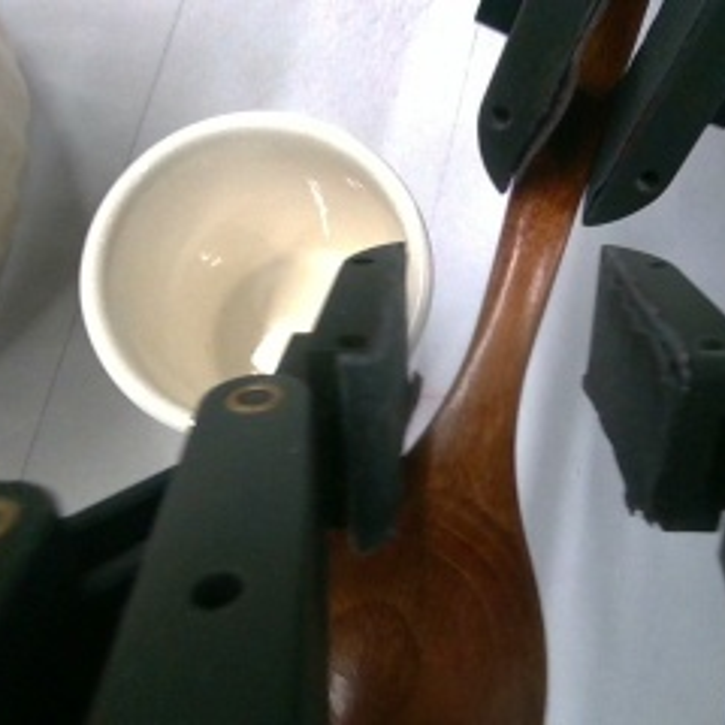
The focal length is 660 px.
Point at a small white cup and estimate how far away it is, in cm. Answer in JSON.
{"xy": [240, 209], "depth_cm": 15.0}
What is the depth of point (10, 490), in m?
0.061
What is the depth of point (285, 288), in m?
0.186
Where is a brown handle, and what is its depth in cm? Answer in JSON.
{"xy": [436, 605], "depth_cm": 8.9}
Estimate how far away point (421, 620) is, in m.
0.089
